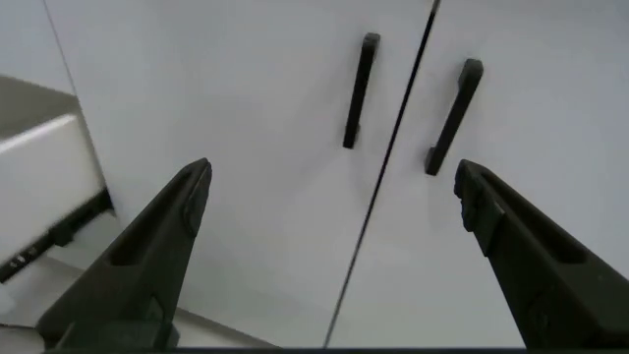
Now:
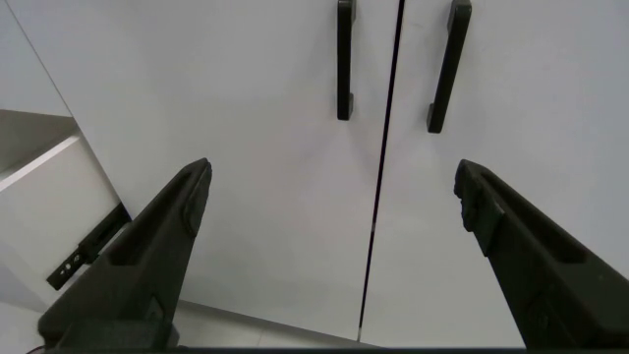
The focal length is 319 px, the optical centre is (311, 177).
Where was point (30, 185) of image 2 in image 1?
[19, 157]
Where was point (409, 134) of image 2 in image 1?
[406, 172]
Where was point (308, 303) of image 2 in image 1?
[277, 317]
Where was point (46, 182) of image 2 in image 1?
[35, 157]
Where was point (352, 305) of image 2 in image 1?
[321, 325]
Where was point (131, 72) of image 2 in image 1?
[147, 65]
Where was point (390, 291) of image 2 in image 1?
[361, 317]
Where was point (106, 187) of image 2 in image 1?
[95, 170]
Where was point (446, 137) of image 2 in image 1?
[441, 180]
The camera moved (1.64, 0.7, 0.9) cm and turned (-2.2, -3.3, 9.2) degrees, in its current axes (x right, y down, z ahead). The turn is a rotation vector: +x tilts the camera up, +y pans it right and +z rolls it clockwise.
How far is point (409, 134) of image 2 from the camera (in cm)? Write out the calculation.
Match in image 1: (406, 172)
Lens distortion: small
With the camera's turn undone = (406, 172) rotated by (2.2, 3.3, -9.2) degrees = (423, 143)
Parallax in x = 423 - 409 = 14 px
Pixels from centre = 423 - 311 = 112 px
Depth = (focal length * move right - pixels from centre * move ahead) / parallax = (319 * 1.64 - 112 * 0.9) / 14 = (523.16 - 100.8) / 14 = 422.36 / 14 = 30.2 cm
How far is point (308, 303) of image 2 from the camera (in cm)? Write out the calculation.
Match in image 1: (277, 317)
Lens distortion: small
With the camera's turn undone = (277, 317) rotated by (2.2, 3.3, -9.2) degrees = (317, 304)
Parallax in x = 317 - 308 = 9 px, too small to triangulate
Depth ≈ 54.4 cm
